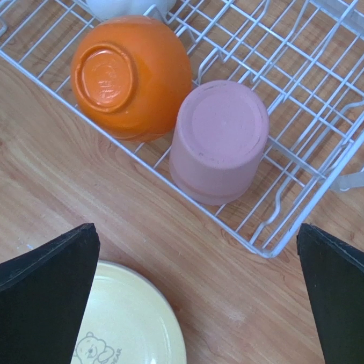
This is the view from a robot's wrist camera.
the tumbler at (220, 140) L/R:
right
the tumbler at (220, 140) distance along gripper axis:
86 mm
